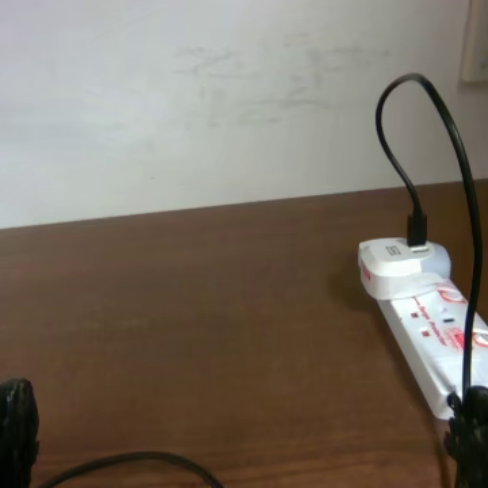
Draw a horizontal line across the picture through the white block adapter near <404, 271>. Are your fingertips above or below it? Below
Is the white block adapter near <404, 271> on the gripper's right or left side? Right
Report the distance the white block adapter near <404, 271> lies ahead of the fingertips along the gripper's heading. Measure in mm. Approx. 243 millimetres
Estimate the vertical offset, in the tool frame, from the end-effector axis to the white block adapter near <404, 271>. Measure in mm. Down 98 millimetres
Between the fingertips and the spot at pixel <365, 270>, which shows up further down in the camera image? The fingertips
